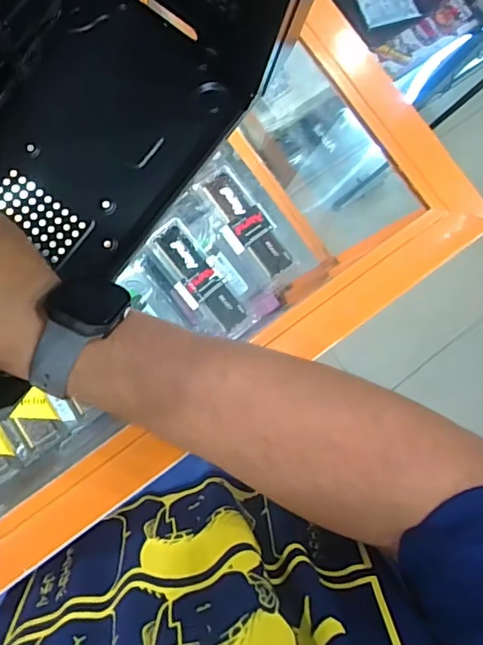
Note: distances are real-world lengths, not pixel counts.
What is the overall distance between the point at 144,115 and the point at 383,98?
163 mm

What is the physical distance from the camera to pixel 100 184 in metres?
0.336

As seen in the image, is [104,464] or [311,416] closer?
[311,416]

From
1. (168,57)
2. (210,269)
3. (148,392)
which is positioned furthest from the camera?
(210,269)

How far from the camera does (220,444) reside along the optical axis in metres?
0.273

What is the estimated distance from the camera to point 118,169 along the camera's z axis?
1.108 feet

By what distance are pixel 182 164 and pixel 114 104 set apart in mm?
58

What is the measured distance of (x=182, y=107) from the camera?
34.6 cm

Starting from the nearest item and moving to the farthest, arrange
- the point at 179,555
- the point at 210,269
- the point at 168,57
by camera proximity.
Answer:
the point at 179,555, the point at 168,57, the point at 210,269

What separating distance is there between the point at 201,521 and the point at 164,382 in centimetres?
11.3

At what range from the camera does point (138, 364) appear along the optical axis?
266 millimetres

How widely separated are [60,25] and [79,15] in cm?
1.5

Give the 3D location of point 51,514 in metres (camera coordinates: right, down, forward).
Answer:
(-0.117, 0.117, 0.328)

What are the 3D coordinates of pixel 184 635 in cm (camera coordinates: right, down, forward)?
(-2.9, 14.8, 26.6)

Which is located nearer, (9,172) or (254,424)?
(254,424)

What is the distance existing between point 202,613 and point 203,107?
302mm

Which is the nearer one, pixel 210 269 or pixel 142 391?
pixel 142 391

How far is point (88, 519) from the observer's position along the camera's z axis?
0.331 m

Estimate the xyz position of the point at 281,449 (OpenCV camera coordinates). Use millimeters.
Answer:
(18, 61, 268)

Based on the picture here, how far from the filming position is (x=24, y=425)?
1.823 feet

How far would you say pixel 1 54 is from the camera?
0.314 metres

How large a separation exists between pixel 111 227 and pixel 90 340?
101mm

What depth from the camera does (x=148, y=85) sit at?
1.105 ft
